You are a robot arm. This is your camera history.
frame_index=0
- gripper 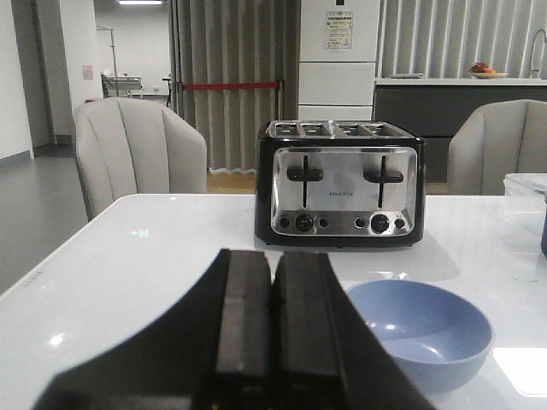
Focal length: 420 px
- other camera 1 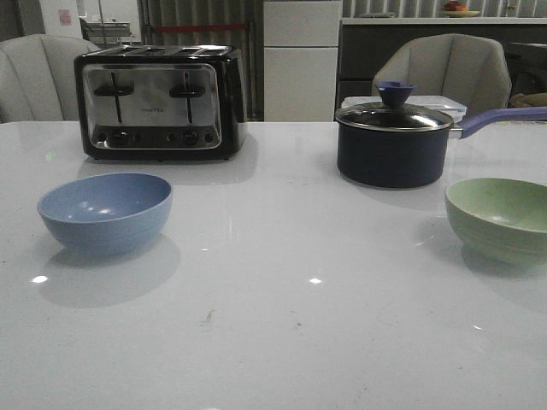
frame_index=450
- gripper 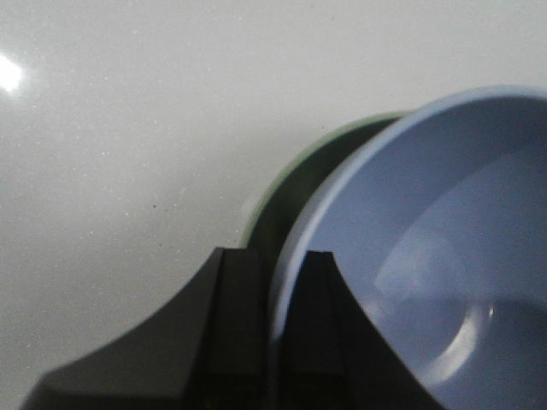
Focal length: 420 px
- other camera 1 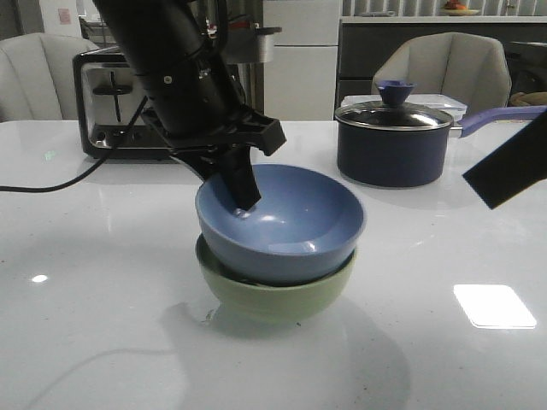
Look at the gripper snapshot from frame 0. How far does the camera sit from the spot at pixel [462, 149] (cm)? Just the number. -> 164.7
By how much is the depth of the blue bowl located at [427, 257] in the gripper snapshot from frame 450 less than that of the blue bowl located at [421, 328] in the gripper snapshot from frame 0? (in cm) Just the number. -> 27.6
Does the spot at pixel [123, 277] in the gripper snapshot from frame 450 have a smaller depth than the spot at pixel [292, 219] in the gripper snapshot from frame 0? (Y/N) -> Y.
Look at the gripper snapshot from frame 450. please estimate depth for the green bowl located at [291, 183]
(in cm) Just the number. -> 16.9
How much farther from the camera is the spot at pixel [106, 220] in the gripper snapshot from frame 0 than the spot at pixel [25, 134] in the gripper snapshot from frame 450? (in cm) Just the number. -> 58.8
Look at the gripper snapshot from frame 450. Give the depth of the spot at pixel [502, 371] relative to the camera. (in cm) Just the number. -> 15.5
